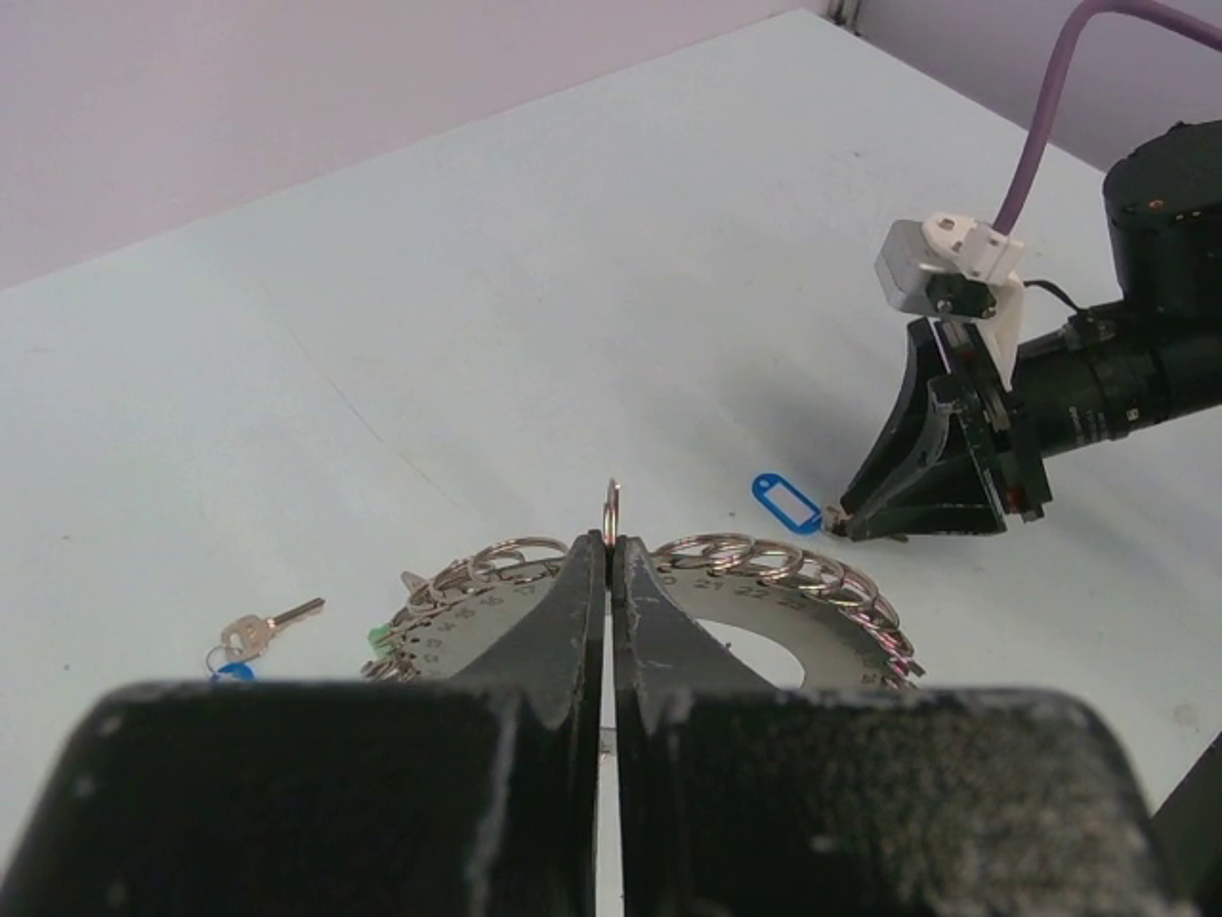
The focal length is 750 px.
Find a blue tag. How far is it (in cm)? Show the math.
Location: (799, 514)
Edges: (758, 476), (816, 529)
Span in pixels = sqrt((816 - 758)^2 + (529 - 476)^2) = 79 px
True span: about 4.8 cm
Distance = focal length * true span / span in pixels = 750 * 4.8 / 79 = 45.6 cm
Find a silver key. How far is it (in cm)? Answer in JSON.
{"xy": [249, 639], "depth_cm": 39.1}
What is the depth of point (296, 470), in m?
0.45
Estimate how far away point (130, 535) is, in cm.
42.2
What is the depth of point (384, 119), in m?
0.61
